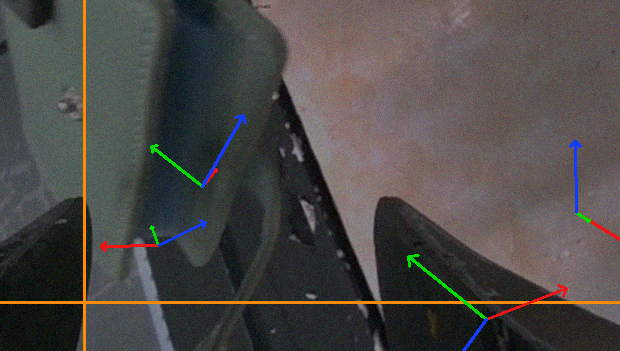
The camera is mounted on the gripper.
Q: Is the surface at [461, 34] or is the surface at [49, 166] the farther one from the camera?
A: the surface at [461, 34]
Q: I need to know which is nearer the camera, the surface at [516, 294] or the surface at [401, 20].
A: the surface at [516, 294]
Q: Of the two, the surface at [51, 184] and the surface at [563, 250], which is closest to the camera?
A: the surface at [51, 184]
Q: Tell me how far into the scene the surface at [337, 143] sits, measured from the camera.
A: 30.5 centimeters
